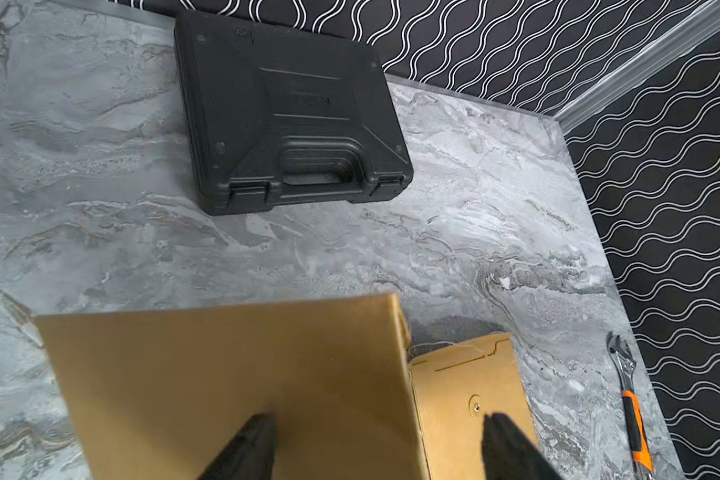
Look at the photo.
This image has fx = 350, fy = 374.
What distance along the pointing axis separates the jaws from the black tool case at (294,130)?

29.5 centimetres

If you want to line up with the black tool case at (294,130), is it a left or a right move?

Left

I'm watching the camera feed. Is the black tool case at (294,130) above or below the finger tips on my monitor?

Above

